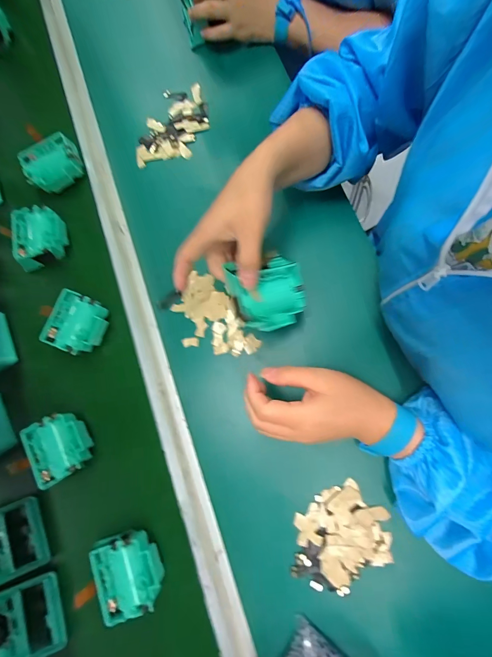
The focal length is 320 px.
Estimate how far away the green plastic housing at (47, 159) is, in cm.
46.1
